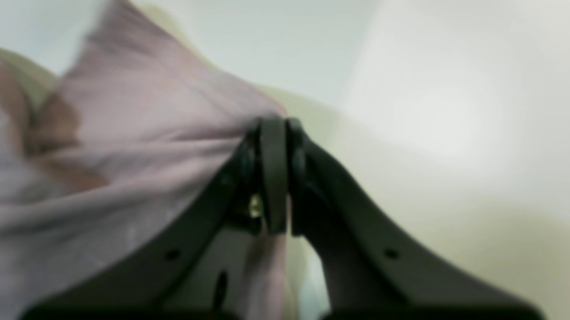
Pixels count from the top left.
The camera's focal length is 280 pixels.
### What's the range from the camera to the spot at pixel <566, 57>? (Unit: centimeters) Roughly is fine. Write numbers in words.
Fourteen centimetres.

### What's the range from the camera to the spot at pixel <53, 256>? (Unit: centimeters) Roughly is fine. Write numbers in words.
Fourteen centimetres.

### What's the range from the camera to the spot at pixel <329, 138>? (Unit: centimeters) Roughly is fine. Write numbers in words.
Fifteen centimetres.

